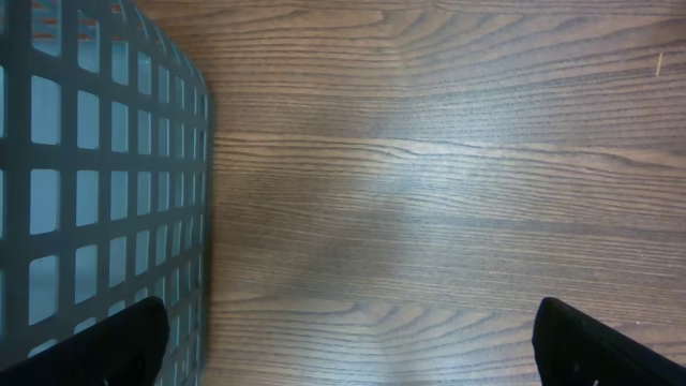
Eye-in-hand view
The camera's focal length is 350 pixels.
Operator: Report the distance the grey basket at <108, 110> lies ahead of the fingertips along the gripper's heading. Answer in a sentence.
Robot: In the pointing direction, the distance still to close between the jaws and the grey basket at <108, 110> is 123 mm.
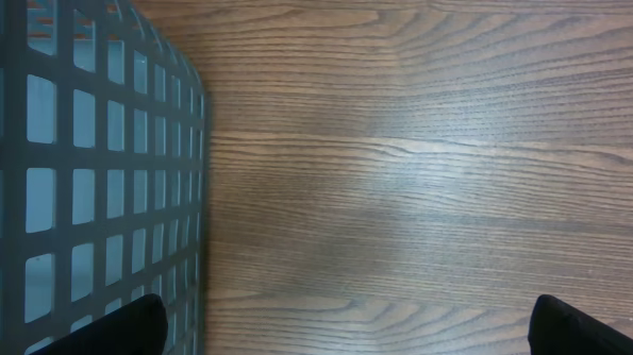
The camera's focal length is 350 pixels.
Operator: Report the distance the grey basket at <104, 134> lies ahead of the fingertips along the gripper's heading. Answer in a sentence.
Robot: In the pointing direction, the distance still to close between the jaws and the grey basket at <104, 134> is 115 mm.
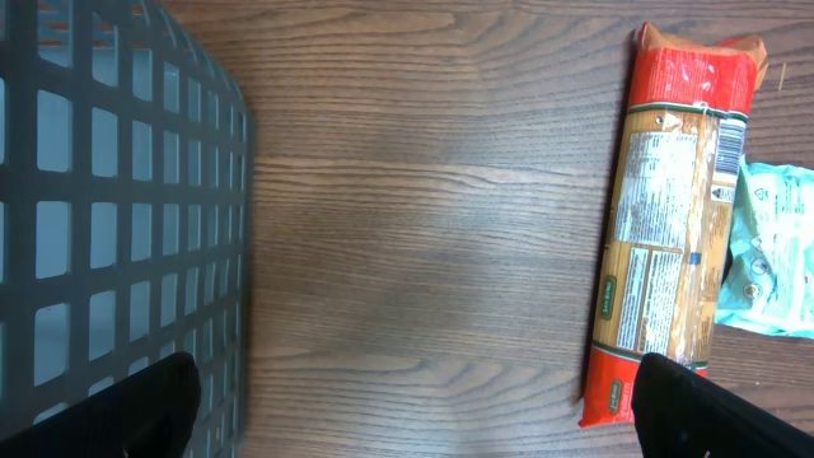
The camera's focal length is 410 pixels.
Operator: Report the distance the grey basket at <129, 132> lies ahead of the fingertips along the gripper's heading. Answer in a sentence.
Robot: In the pointing direction, the distance still to close between the jaws and the grey basket at <129, 132> is 122 mm.
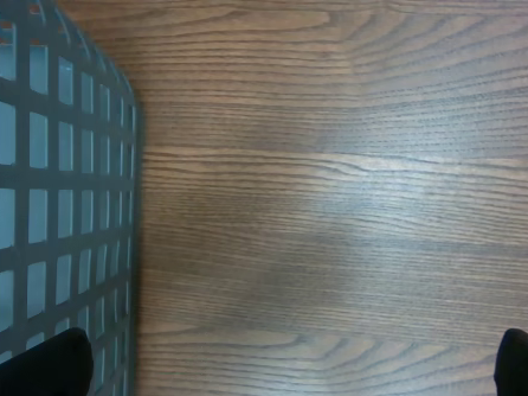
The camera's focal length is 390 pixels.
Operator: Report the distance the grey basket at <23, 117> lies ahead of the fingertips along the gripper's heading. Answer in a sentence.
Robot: In the pointing direction, the distance still to close between the jaws and the grey basket at <23, 117> is 121 mm.
